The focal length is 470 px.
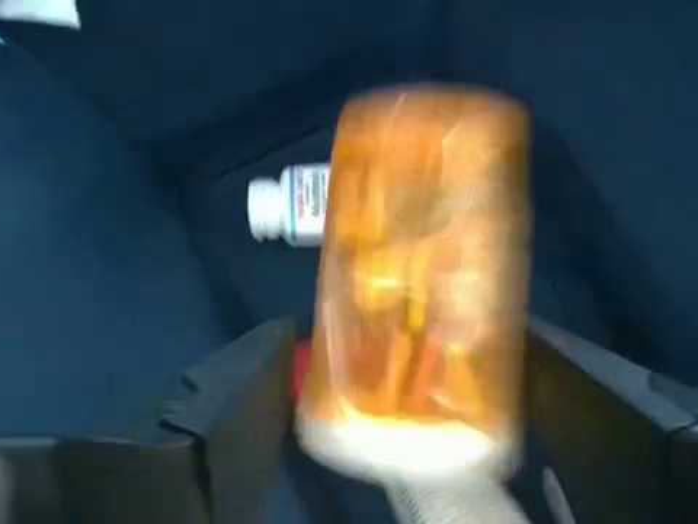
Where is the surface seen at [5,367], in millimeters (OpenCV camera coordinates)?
(-100, 31, 141)

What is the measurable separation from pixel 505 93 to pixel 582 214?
92 mm

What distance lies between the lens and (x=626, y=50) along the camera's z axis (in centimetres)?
21.7

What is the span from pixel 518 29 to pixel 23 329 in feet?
0.910

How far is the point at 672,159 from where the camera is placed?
8.68 inches

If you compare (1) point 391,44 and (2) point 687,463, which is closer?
(2) point 687,463

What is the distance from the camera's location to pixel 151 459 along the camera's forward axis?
0.048 m

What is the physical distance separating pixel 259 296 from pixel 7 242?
0.182m

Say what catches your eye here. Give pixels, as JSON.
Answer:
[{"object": "orange vial", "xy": [419, 262]}]

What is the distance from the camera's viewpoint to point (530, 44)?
26.5cm

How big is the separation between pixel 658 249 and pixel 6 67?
1.045ft

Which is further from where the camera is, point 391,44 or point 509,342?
point 391,44

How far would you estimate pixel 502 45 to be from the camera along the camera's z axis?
11.18 inches

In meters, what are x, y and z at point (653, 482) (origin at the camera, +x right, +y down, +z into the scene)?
(0.041, 0.029, 0.061)

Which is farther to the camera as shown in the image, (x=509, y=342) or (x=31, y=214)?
(x=31, y=214)

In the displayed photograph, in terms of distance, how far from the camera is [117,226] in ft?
0.756

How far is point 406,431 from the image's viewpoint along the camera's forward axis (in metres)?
0.088

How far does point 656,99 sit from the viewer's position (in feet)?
0.703
